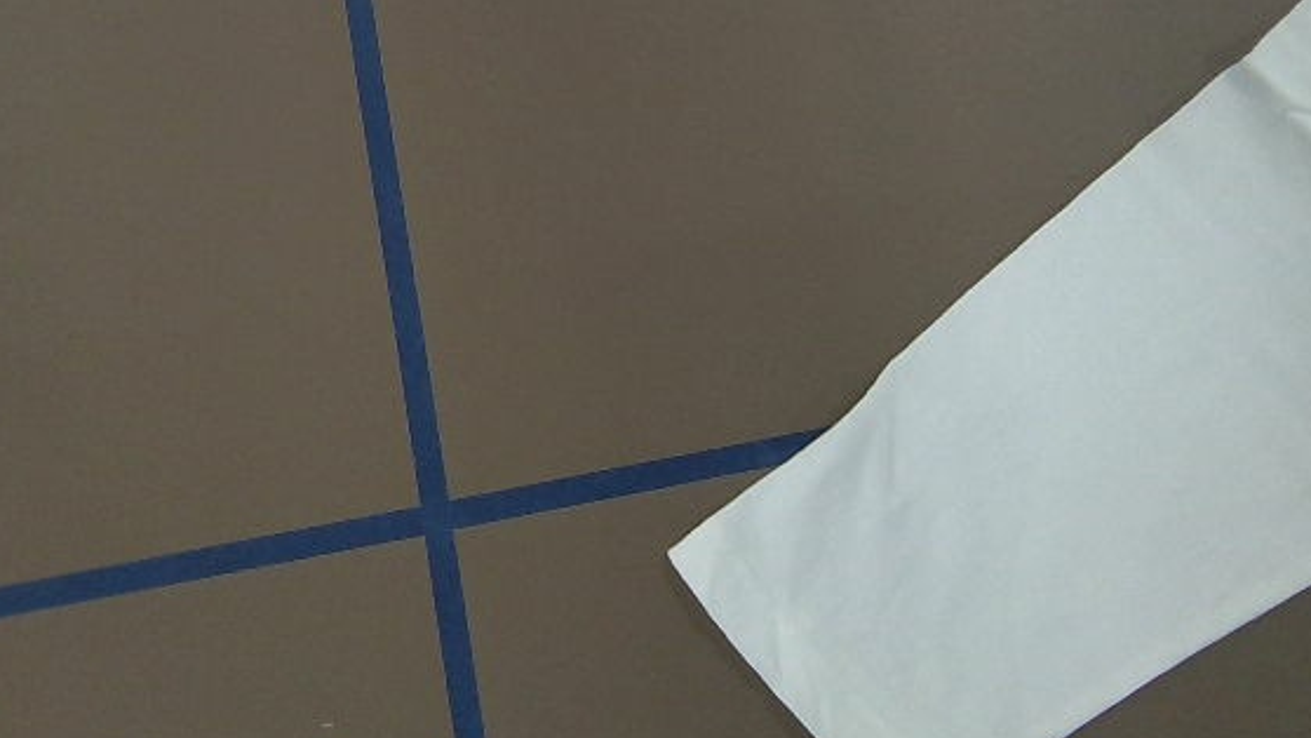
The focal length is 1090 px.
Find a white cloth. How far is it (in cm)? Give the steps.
Pixel: (1107, 464)
Opposite edges: (1011, 254), (1300, 588)
Span in pixels = √((1300 − 1011)² + (588 − 254)²) = 442 px
Physical span ≈ 15.6 cm
Depth = focal length × physical span ÷ span in pixels = 1090 × 15.6 ÷ 442 = 38.5 cm
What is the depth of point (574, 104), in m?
0.412
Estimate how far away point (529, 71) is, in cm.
41.3
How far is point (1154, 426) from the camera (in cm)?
39.9
